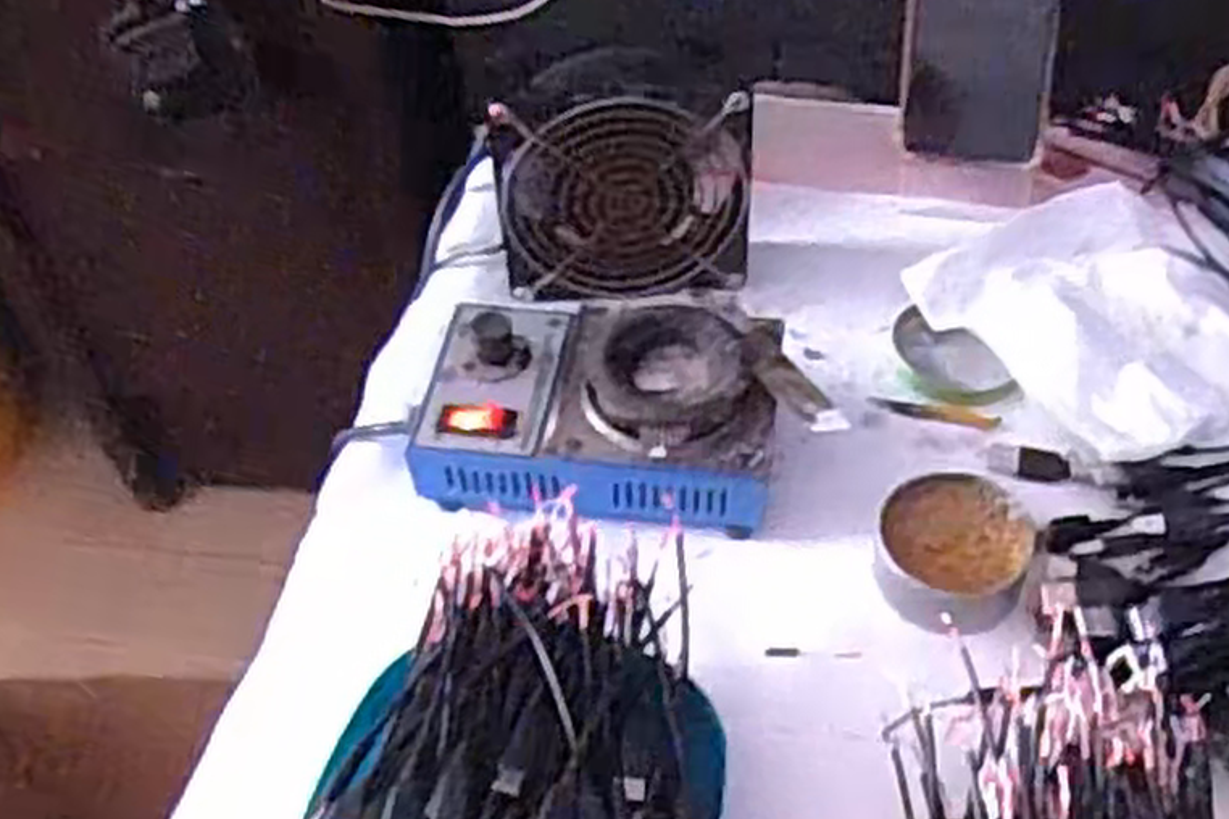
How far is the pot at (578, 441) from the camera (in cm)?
55.4
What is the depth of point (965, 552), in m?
0.516
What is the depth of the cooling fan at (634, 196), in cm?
61.3
